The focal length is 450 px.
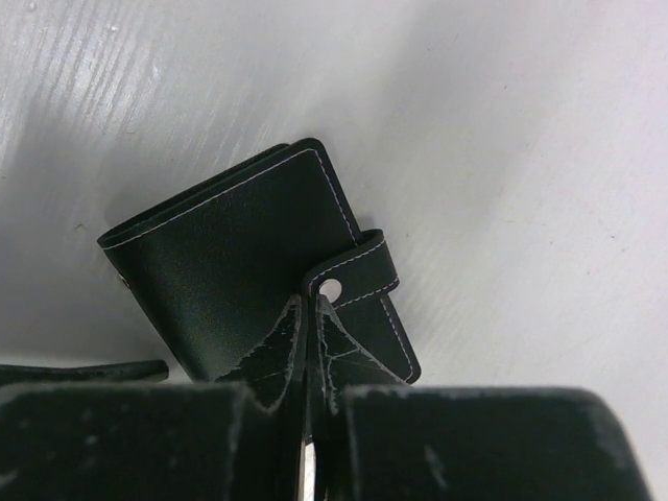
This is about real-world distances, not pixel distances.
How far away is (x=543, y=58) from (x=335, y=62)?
2.97 inches

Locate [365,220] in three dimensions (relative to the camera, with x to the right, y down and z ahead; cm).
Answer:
(1.2, -1.1, 16.9)

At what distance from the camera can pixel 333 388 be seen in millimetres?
75

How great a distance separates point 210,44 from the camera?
0.458ft

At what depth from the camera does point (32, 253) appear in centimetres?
14.8

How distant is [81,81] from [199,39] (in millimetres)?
39

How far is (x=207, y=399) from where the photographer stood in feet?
0.107

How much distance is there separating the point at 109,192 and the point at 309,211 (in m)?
0.067

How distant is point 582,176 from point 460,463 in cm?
18.1

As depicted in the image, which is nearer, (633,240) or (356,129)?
(356,129)

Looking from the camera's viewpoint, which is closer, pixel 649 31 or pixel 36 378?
pixel 36 378

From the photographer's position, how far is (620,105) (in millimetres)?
175

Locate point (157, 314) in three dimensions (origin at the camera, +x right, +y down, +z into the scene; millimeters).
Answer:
(-61, 22, 153)

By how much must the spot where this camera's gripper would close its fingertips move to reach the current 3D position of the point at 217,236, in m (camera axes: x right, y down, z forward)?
(-0.030, -0.022, 0.000)

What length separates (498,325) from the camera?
196mm

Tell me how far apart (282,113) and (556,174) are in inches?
4.29

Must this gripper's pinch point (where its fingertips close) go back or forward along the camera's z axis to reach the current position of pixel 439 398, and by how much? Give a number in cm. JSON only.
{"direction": "back", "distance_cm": 11.6}

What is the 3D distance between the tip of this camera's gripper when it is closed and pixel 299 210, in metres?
0.032

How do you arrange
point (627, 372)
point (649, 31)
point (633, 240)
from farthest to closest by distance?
point (627, 372) > point (633, 240) > point (649, 31)

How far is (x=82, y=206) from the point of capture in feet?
0.481

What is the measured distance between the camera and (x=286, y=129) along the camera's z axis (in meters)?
0.152

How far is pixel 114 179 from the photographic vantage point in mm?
146

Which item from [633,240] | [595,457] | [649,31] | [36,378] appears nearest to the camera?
[595,457]

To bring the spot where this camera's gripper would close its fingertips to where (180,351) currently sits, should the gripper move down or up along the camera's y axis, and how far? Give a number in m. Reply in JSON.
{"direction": "down", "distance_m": 0.019}

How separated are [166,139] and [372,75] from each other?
72mm

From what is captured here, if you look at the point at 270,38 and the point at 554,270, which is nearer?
the point at 270,38

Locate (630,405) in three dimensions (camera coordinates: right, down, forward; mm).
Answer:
(146, 76, 227)
